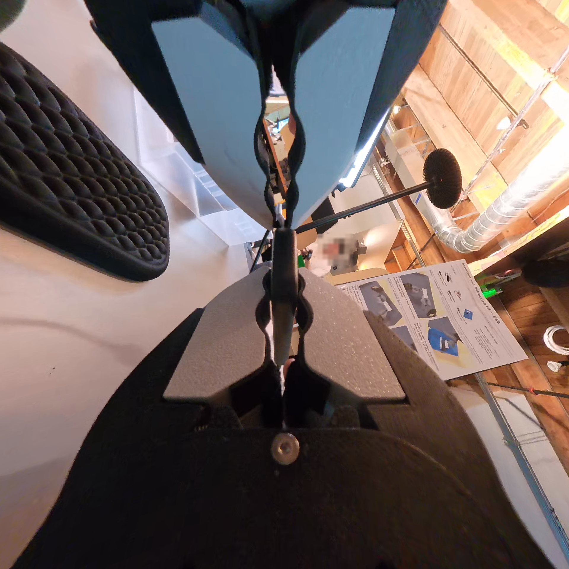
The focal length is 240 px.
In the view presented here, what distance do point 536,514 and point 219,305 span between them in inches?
228.12

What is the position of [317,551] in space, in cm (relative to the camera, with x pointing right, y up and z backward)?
(0.5, -4.2, -3.8)

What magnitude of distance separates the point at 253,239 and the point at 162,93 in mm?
445

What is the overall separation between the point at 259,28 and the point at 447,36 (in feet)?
15.453

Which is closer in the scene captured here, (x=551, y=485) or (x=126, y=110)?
(x=126, y=110)

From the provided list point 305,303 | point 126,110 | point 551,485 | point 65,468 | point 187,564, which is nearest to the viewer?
point 187,564

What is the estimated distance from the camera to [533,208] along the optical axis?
2.700 meters

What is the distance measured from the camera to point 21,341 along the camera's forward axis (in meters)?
0.134

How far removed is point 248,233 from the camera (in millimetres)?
492

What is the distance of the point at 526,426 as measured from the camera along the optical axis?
3.637m

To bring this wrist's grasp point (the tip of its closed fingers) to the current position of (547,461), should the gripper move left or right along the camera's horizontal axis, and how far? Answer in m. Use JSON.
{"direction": "right", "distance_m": 3.819}

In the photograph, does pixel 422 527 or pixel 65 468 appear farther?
pixel 65 468

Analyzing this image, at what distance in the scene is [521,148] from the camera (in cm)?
263.9

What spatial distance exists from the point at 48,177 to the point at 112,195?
5.6cm

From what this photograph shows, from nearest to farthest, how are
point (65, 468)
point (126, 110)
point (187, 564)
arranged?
point (187, 564) < point (65, 468) < point (126, 110)

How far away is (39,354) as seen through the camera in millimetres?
140

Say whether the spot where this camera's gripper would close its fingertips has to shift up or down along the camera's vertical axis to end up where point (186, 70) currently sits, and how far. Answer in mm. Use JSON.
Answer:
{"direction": "up", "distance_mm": 54}

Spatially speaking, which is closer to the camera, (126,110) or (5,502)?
(5,502)

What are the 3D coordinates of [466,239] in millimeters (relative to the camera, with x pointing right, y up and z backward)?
(2089, 515, -2738)

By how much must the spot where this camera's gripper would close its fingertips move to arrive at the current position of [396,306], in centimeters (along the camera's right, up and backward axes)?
(29.0, -6.5, -47.0)

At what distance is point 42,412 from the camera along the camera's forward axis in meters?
0.133

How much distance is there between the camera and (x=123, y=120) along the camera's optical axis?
0.289m

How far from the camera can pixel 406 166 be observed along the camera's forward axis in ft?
11.536

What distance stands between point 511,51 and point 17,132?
11.292ft

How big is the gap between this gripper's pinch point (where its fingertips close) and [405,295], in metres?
0.581

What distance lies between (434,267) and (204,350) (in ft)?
2.413

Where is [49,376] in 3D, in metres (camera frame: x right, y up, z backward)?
(-0.140, -0.054, -0.141)
